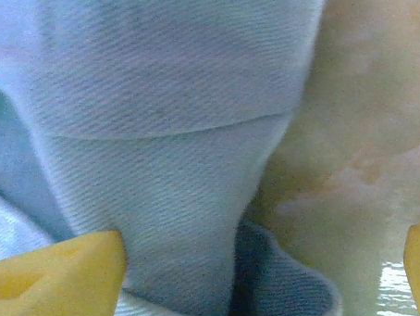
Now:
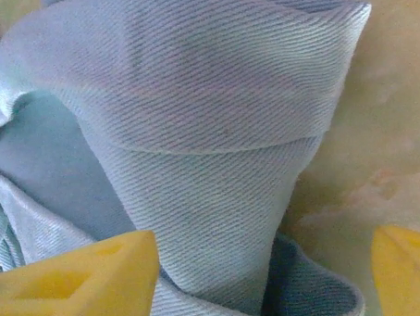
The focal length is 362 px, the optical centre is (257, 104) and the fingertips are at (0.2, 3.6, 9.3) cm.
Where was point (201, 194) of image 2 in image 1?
[138, 183]
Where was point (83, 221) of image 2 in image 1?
[42, 213]
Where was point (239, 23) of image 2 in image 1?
out of view
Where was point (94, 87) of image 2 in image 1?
[6, 62]
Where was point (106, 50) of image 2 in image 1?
[15, 16]
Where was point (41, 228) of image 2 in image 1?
[0, 221]
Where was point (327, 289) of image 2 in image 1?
[303, 287]
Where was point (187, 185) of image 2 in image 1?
[121, 174]
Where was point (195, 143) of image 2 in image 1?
[123, 125]
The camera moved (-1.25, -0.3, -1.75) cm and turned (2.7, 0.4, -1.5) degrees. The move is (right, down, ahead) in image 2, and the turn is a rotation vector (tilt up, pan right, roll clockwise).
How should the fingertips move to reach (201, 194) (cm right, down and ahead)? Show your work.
Match in image 1: (138, 183)
Lens distortion: small
Without the rotation = (138, 183) rotated by (-2.7, -0.4, 1.5) degrees = (132, 198)
Shift in x = 132 - 201 = -69 px
Pixels from centre = 132 - 257 = -125 px
Depth = (focal length * move right - pixels from centre * move ahead) / shift = (362 * (-1.25) - (-125) * (-1.75)) / (-69) = (-452.5 - 218.75) / (-69) = -671.25 / (-69) = 9.7 cm
Right of the camera = (x - centre x) * depth / focal length = (201 - 257) * 9.7 / 362 = -1.5 cm
Down from the camera = (y - centre y) * depth / focal length = (194 - 104) * 9.7 / 362 = 2.4 cm
Offset = (right, down, depth) - fingertips = (-1.5, 2.4, 9.7) - (0.2, 3.6, 9.3) = (-1.7, -1.2, 0.4) cm
Between the fingers? maybe
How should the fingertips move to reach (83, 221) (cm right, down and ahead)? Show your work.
Match in image 1: (42, 213)
Lens distortion: small
Without the rotation = (42, 213) rotated by (-2.7, -0.4, 1.5) degrees = (32, 227)
Shift in x = 32 - 83 = -51 px
Pixels from centre = 32 - 257 = -225 px
Depth = (focal length * move right - pixels from centre * move ahead) / shift = (362 * (-1.25) - (-225) * (-1.75)) / (-51) = (-452.5 - 393.75) / (-51) = -846.25 / (-51) = 16.6 cm
Right of the camera = (x - centre x) * depth / focal length = (83 - 257) * 16.6 / 362 = -8.0 cm
Down from the camera = (y - centre y) * depth / focal length = (221 - 104) * 16.6 / 362 = 5.4 cm
Offset = (right, down, depth) - fingertips = (-8.0, 5.4, 16.6) - (0.2, 3.6, 9.3) = (-8.2, 1.8, 7.3) cm
Between the fingers? no
